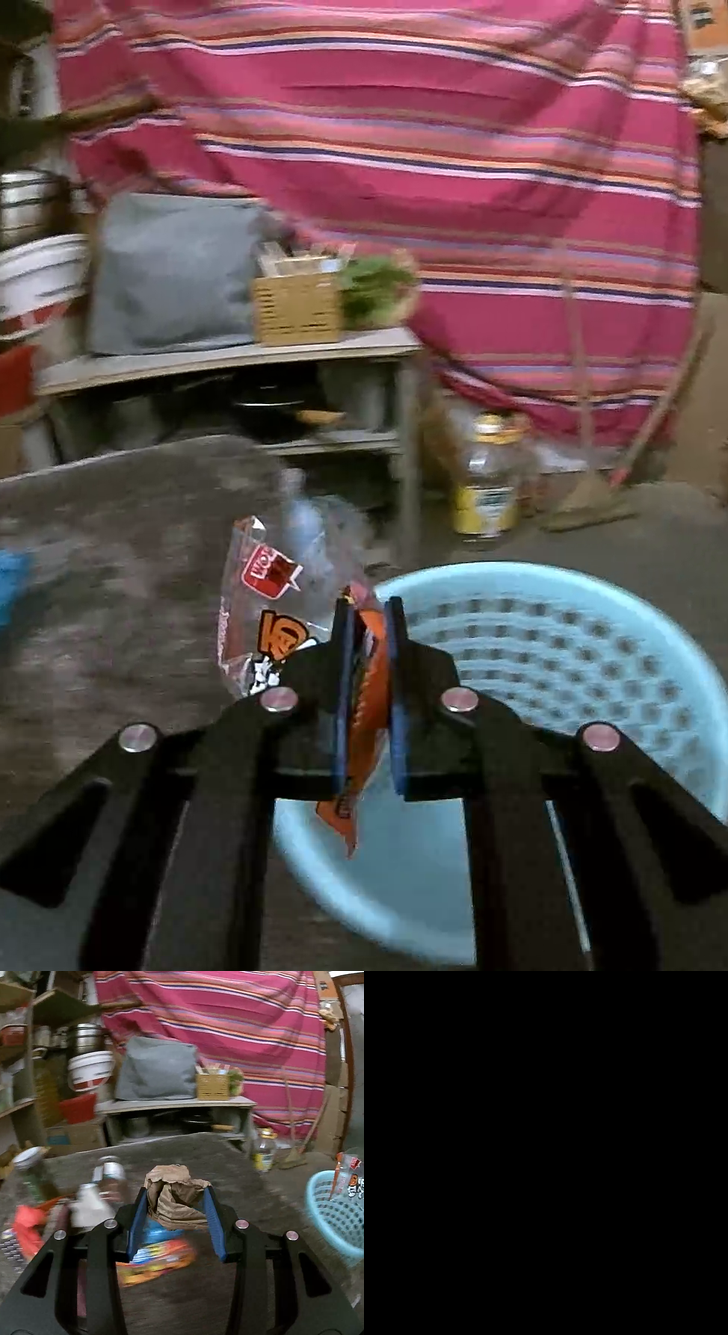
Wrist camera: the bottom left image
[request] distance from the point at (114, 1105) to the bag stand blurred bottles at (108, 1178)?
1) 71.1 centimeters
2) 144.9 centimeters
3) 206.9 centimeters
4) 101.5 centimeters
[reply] 1
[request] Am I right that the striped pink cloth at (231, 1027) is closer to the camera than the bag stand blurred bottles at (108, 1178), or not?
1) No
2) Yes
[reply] 1
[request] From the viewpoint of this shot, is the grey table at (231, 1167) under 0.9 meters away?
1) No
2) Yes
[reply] 2
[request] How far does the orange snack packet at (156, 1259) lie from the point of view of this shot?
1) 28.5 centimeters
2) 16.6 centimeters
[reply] 2
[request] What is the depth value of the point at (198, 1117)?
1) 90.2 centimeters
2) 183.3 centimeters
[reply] 1
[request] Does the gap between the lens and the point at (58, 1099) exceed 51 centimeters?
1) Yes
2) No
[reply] 1
